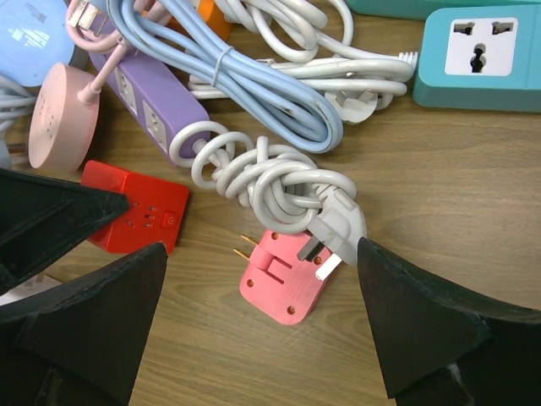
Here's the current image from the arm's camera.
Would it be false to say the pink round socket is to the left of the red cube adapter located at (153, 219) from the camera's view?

No

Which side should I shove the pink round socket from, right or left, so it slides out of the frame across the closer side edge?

Right

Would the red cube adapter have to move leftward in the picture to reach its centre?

No

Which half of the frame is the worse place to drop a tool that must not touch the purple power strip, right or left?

Left

